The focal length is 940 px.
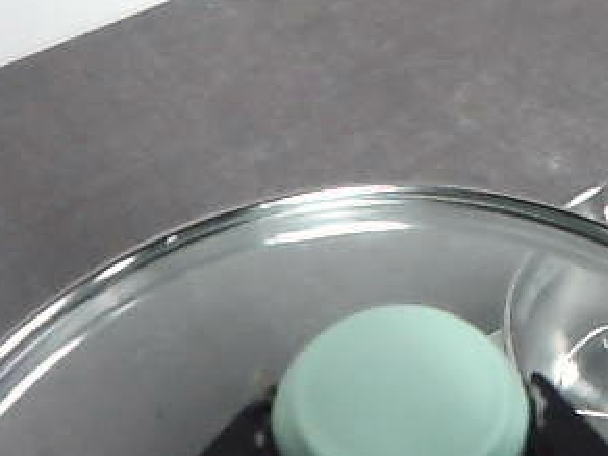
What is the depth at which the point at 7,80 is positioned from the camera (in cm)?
63.2

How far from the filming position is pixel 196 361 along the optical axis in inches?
7.25

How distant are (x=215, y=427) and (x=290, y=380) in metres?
0.08

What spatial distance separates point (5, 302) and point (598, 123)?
0.35m

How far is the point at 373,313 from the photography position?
0.11 metres

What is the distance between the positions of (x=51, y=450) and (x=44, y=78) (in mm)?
491

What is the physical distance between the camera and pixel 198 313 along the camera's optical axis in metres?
0.19

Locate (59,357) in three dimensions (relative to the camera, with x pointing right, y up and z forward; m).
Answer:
(-0.045, -0.024, 0.182)

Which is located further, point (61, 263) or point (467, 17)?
point (467, 17)

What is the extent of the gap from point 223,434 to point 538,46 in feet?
1.80

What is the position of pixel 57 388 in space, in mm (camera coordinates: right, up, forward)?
(-44, -29, 180)

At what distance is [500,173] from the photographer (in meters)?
0.54

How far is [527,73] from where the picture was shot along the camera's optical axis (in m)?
0.60

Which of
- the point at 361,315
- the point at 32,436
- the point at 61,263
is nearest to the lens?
the point at 361,315

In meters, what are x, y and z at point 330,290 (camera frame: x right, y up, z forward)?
(0.005, -0.012, 0.190)

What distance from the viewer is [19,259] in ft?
1.75

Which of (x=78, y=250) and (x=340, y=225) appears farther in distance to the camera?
(x=78, y=250)

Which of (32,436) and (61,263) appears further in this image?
(61,263)

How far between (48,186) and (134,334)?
15.75 inches

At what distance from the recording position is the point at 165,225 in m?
0.54

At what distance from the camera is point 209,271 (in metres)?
0.19

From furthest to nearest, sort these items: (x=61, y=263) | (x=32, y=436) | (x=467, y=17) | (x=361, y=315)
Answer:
1. (x=467, y=17)
2. (x=61, y=263)
3. (x=32, y=436)
4. (x=361, y=315)
